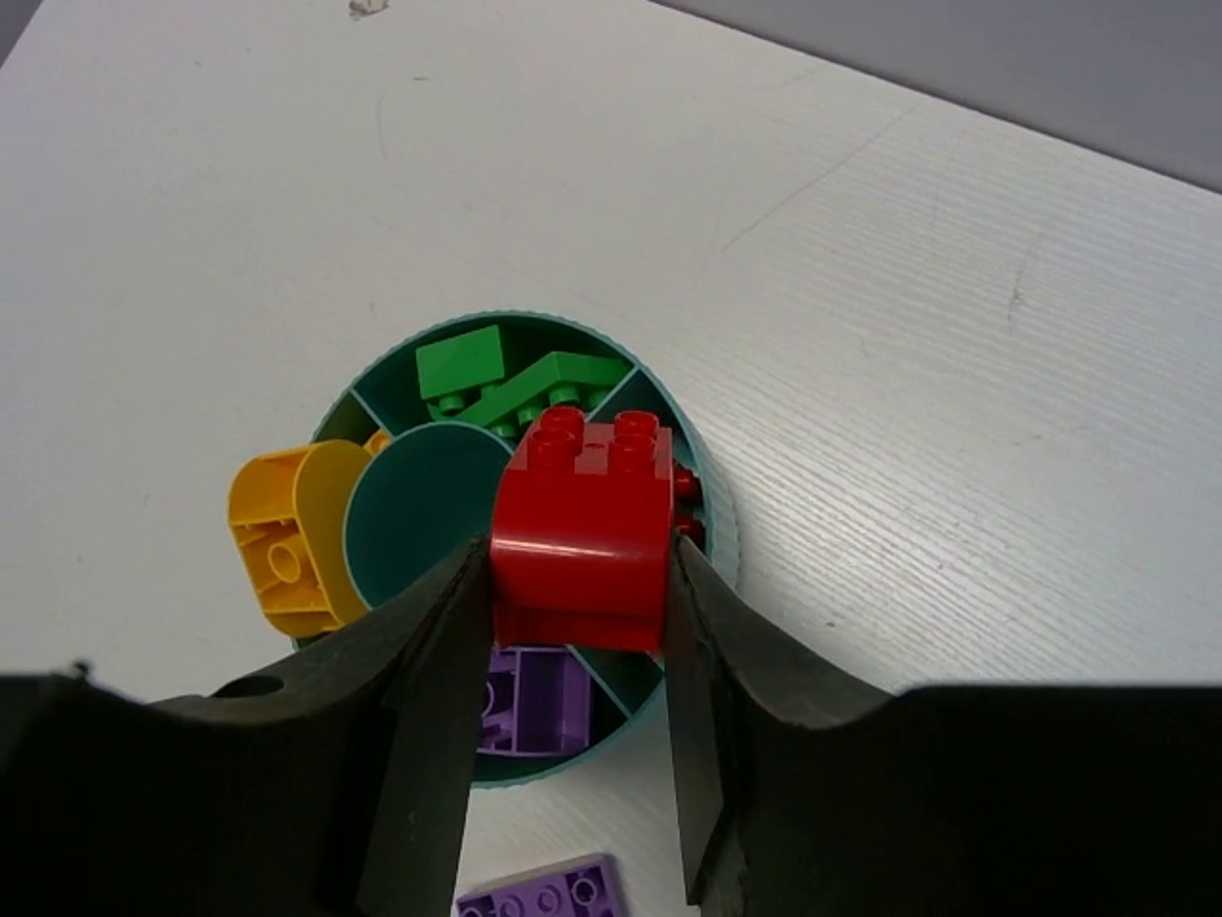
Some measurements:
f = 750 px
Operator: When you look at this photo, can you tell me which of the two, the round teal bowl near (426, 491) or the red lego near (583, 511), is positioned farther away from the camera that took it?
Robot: round teal bowl
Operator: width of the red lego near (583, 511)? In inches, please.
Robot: 1.3
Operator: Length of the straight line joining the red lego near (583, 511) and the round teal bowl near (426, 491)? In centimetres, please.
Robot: 11.5
